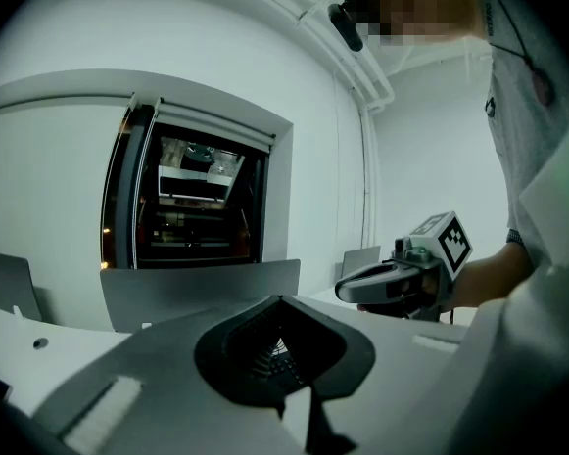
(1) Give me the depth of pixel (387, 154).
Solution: 146.4 centimetres
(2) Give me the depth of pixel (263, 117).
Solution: 71.1 centimetres
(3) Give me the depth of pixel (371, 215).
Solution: 146.4 centimetres
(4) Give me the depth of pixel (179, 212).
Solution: 118.8 centimetres
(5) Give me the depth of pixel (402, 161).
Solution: 134.4 centimetres
